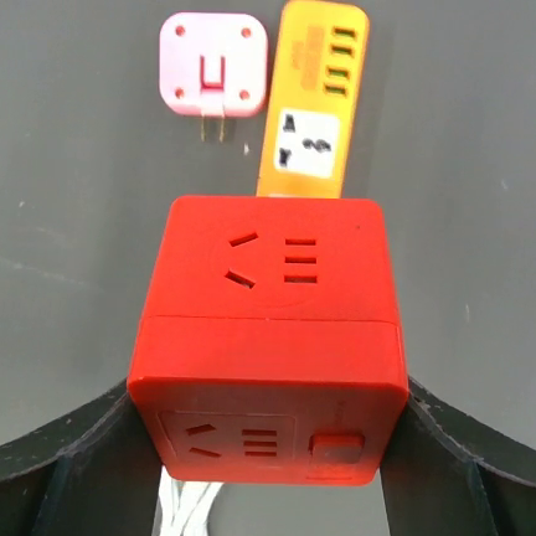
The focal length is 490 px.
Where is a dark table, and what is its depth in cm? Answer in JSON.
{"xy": [534, 186], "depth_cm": 31.3}
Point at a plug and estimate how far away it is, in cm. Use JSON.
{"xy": [267, 323], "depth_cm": 10.7}
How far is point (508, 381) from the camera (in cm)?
33.3
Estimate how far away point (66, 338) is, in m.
0.339
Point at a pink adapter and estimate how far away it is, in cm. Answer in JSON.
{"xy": [214, 65], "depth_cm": 29.3}
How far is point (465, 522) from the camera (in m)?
0.073
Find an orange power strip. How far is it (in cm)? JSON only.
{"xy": [313, 99], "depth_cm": 28.3}
